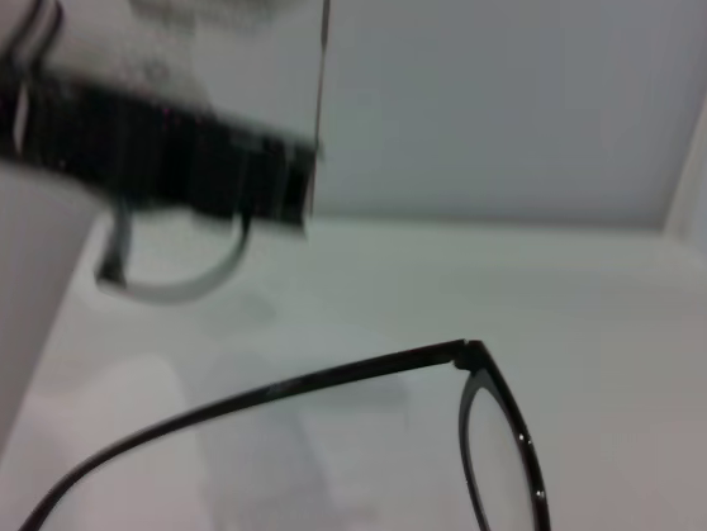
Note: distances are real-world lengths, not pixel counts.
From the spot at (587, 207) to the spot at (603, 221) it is 25 mm.
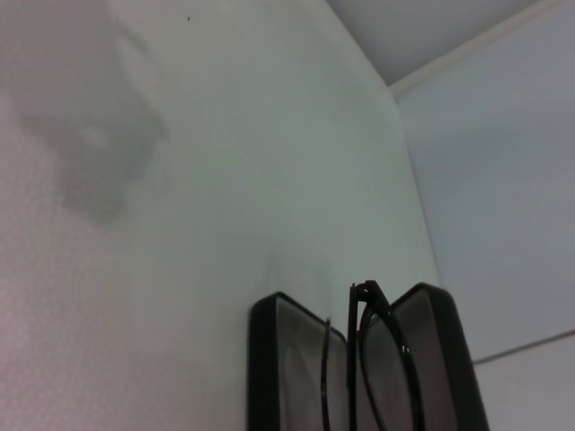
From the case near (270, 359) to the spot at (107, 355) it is 71 mm.
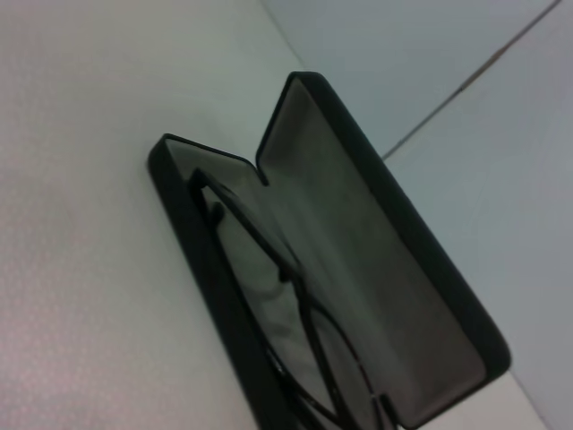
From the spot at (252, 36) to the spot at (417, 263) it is 333 mm.
